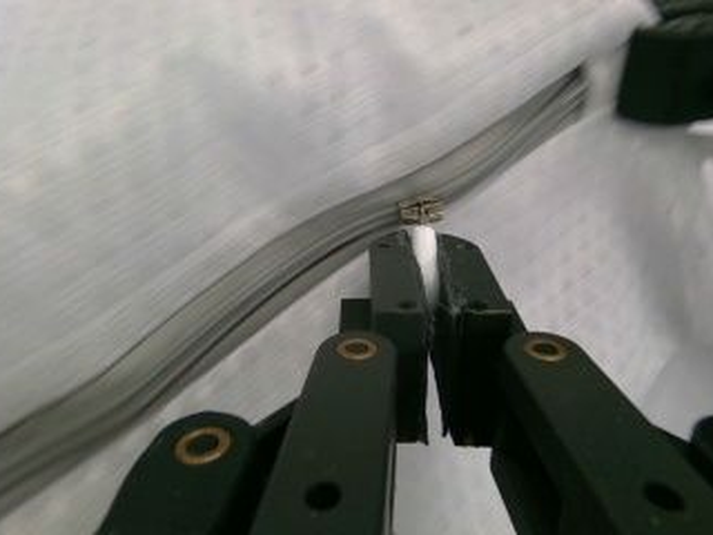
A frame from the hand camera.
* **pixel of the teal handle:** Not visible.
* **the spot at x=52, y=54 camera range:** 12.7 cm.
* **depth of the metal slider:** 13.7 cm.
